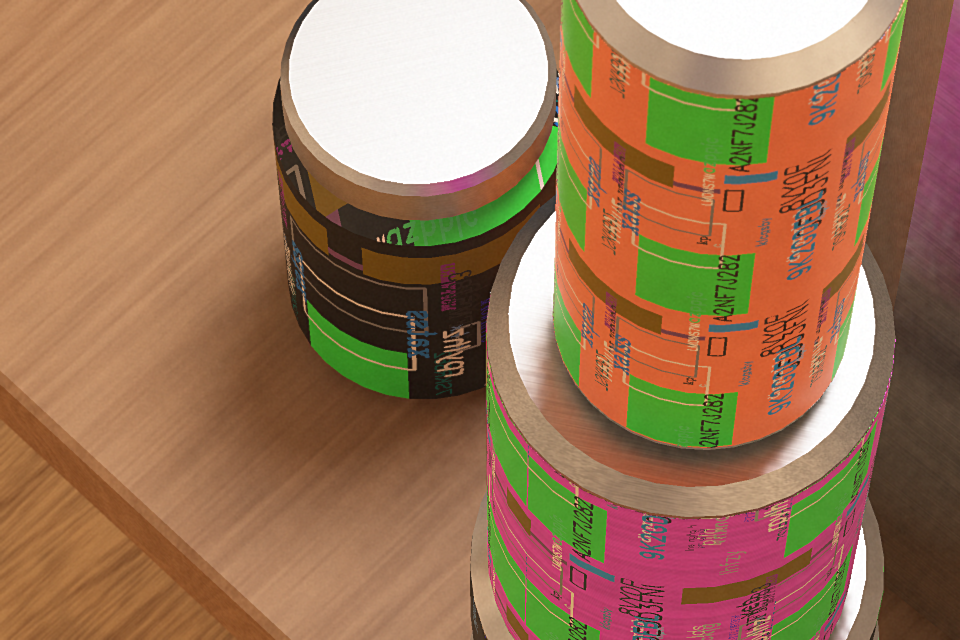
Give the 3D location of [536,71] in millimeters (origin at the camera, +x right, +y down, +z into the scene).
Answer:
(12, -54, 884)

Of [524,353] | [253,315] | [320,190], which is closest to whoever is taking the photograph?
[524,353]

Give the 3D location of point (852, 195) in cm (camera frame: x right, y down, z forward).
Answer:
(6.0, -2.0, 65.2)

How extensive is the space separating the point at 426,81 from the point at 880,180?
0.100m

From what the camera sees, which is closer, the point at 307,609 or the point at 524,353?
the point at 524,353

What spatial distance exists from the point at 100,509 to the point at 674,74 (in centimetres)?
40.2

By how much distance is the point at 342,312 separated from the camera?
92.9cm

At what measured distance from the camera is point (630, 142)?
0.628m

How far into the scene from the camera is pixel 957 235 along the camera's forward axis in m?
0.785

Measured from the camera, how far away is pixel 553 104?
88.5 cm

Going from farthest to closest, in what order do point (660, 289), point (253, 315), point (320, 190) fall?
point (253, 315)
point (320, 190)
point (660, 289)

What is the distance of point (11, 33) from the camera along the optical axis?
1.009 meters

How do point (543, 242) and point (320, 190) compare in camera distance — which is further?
point (320, 190)

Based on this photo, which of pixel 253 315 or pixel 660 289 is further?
pixel 253 315

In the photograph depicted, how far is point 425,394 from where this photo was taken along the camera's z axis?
95.5 centimetres

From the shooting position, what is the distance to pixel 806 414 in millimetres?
724

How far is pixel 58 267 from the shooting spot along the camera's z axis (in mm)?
980

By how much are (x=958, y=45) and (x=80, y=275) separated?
0.310 metres

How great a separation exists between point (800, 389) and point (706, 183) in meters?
0.088

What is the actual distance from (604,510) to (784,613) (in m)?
0.064

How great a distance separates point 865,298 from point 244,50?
307 mm

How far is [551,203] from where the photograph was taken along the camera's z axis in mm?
746

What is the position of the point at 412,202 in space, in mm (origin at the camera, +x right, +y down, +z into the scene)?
(-15, -25, 875)
